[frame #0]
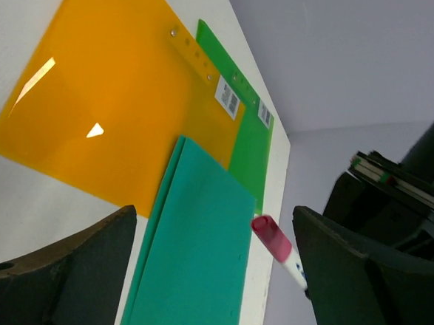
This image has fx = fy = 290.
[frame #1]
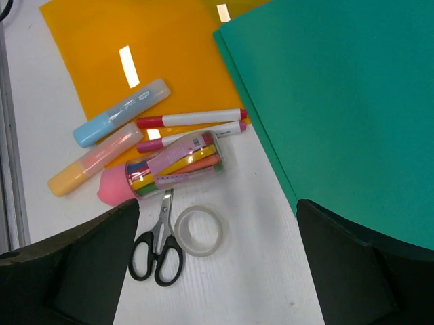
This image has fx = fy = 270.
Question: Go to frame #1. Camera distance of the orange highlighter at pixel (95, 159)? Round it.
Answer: 29cm

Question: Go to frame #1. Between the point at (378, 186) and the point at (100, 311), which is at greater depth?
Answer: The point at (378, 186)

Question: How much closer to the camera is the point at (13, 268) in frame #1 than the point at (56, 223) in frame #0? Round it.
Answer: 17cm

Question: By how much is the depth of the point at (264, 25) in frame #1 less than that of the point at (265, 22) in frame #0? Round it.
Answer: 32cm

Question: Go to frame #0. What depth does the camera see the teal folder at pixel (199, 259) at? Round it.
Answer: 39cm

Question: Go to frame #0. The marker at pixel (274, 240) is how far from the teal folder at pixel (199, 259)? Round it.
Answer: 26cm

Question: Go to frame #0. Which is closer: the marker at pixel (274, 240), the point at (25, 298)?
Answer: The point at (25, 298)

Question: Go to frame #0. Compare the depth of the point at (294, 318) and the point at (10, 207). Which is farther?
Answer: The point at (294, 318)

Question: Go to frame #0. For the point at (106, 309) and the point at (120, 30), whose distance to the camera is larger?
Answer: The point at (120, 30)

